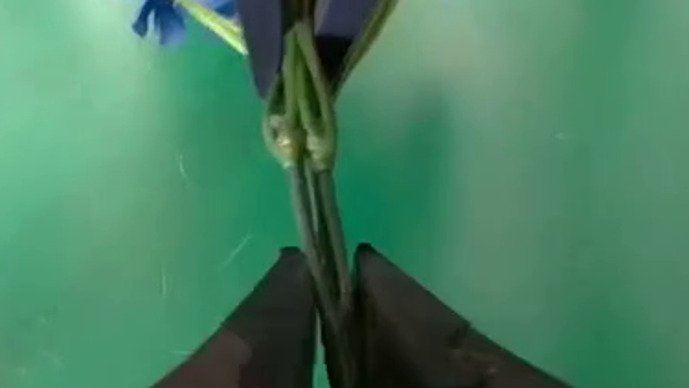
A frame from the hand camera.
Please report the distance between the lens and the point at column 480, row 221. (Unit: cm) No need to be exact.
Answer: 19 centimetres.
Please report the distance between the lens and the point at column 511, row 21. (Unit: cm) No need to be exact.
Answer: 27 centimetres.
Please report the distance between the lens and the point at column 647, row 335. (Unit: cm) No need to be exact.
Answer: 16 centimetres.
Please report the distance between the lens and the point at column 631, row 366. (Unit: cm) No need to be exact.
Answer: 16 centimetres.
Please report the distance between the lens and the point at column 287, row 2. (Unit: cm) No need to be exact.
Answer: 11 centimetres.
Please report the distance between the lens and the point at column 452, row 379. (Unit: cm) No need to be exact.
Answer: 6 centimetres.
